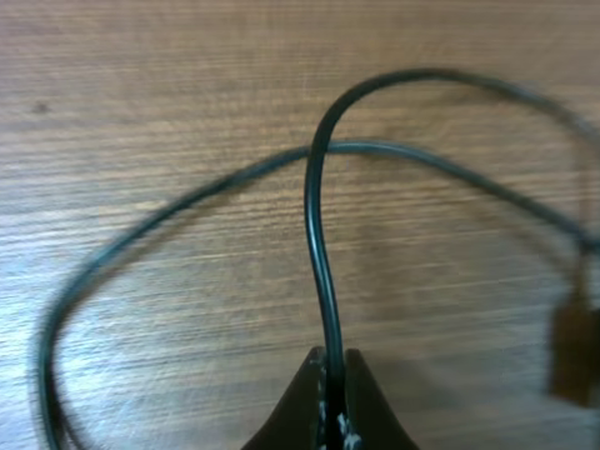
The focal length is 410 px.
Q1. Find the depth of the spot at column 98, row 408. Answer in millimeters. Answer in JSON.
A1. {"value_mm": 107}

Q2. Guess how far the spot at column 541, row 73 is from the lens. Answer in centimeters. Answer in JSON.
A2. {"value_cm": 13.9}

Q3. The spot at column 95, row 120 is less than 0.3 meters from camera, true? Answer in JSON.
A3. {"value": true}

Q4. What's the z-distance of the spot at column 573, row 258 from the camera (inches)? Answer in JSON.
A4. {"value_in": 4.7}

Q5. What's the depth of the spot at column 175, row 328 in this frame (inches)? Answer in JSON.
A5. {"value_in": 4.4}

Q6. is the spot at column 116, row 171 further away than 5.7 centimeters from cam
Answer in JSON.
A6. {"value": true}

